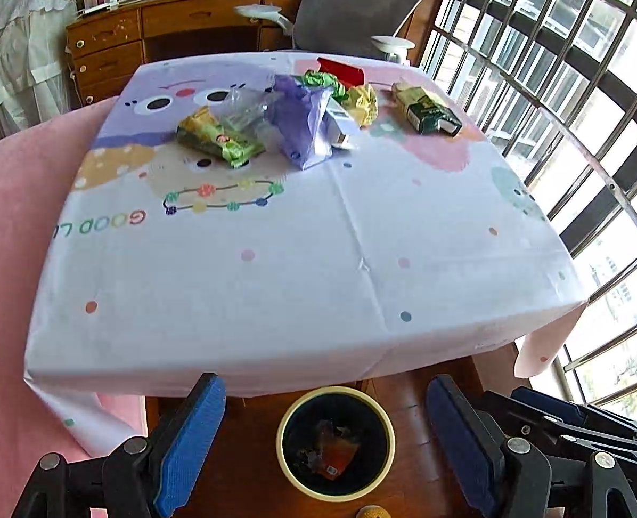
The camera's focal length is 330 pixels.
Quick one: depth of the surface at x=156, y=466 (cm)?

It's roughly 6.2 centimetres from the lens.

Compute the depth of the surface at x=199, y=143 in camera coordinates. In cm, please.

About 38.7 centimetres.

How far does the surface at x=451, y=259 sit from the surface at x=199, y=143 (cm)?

Somewhere around 33.8 centimetres.

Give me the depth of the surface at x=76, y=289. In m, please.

The surface at x=76, y=289 sits about 0.258 metres away.

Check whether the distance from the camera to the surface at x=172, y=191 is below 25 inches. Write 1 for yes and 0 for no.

1

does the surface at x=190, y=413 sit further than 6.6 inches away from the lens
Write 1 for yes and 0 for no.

0

